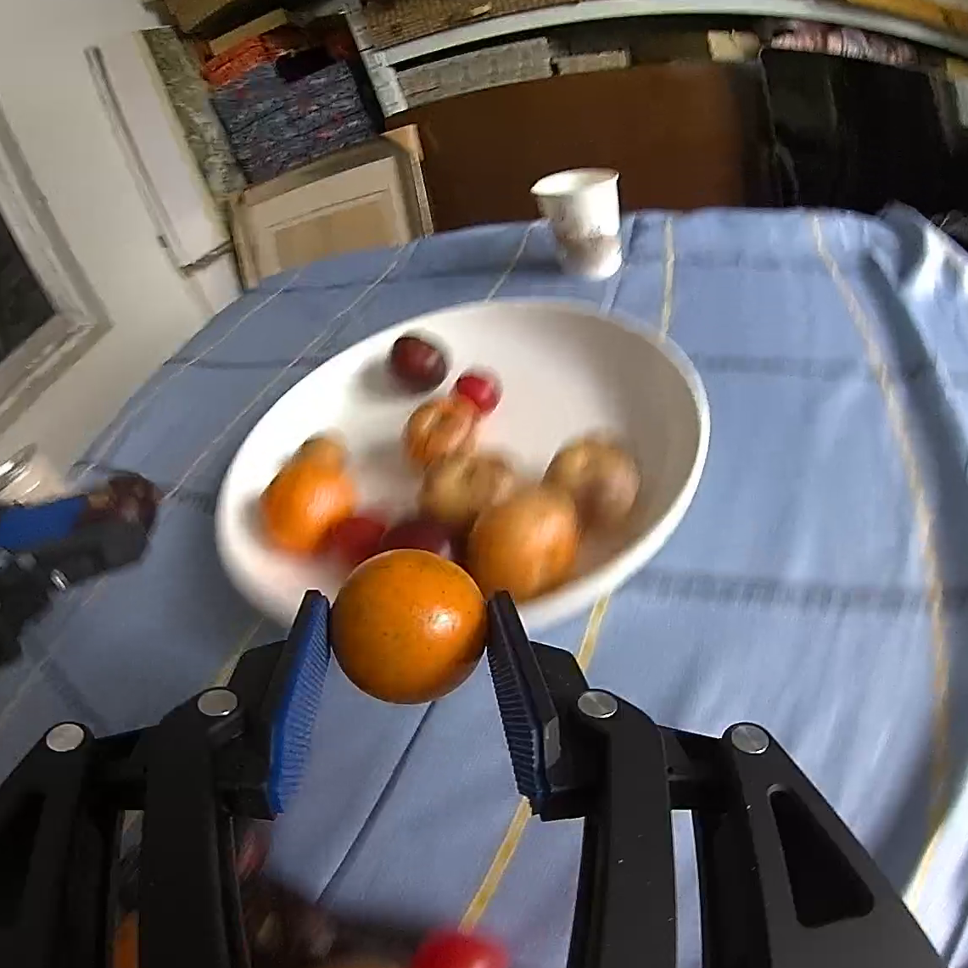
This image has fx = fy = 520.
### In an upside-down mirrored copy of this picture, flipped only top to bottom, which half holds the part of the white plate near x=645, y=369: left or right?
right

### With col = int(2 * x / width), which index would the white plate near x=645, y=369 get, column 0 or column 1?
column 1

